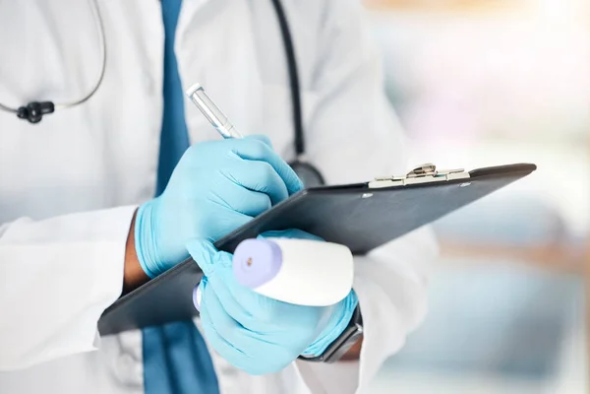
- Quick one: is the blue nitrile glove located at <262, 316> under 200 millimeters wide? (Y/N)
= Y
- I'd like to know the width of the pen located at <212, 112>. Measure in millimeters. A rough figure will do.
= 12
- how long is the clipboard located at <328, 223>
Measure in millimeters. A rough figure will do.
= 324
- How far away does the clipboard located at <328, 223> sit from the point where this was shot? Measure in millimeters. A rough figure will do.
= 664
